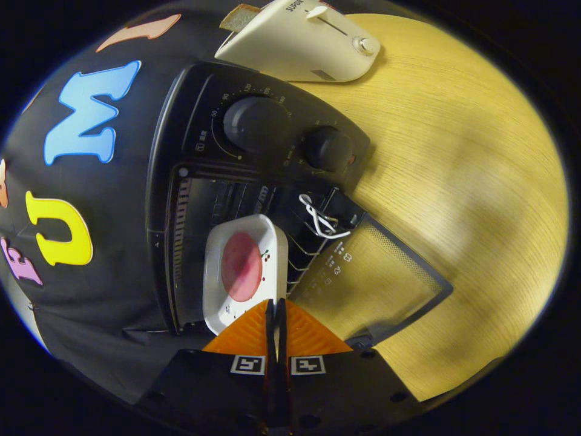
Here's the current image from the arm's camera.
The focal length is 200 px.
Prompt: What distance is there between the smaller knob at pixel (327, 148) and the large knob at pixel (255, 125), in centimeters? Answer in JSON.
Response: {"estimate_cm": 5.8}

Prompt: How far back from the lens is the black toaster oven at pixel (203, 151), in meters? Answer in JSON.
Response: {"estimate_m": 0.095}

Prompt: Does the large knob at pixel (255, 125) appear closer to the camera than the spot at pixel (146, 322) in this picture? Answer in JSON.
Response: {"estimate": true}

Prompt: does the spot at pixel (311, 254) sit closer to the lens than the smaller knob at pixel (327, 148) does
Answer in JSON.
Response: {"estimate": false}

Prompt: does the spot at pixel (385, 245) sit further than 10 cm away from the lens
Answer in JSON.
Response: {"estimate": true}

